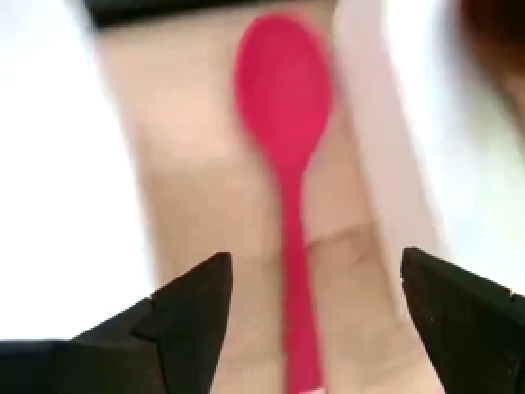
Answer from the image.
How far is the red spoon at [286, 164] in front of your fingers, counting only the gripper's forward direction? 5.7 cm in the pointing direction.
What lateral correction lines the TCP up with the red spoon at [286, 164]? I'd say 0.8 cm left.
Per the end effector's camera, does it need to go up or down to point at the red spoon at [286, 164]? The gripper should go up.
